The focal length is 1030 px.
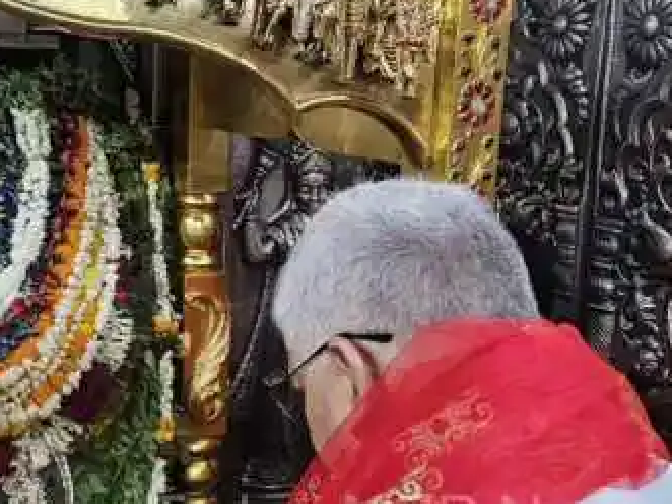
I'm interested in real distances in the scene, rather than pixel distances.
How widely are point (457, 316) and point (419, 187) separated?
16 centimetres

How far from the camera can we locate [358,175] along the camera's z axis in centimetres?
202

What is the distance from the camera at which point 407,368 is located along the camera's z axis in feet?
3.36

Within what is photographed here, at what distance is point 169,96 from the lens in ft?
6.24

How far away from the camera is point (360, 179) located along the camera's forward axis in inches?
80.0

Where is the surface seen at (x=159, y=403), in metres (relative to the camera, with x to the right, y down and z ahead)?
(-0.33, 0.28, 1.89)

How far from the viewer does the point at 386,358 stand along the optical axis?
104cm

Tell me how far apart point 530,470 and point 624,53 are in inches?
36.4

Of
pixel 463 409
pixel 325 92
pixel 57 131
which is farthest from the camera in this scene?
pixel 57 131

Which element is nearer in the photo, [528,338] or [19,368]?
[528,338]

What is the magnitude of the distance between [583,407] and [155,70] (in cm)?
115

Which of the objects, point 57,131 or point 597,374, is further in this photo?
point 57,131

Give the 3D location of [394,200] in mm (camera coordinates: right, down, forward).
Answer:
(60, -54, 1093)

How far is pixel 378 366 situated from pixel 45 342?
848 millimetres

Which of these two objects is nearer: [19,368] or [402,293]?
[402,293]

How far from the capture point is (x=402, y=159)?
1.62 meters

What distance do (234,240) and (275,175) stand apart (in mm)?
149

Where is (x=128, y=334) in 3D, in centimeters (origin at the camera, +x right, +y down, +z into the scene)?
(-37, 15, 183)

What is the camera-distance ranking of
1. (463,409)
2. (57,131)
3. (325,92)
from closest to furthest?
1. (463,409)
2. (325,92)
3. (57,131)

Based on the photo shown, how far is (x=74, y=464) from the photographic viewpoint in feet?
6.08

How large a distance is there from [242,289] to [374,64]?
68 cm

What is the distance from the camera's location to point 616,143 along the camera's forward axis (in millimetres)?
1696

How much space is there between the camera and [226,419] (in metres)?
1.96
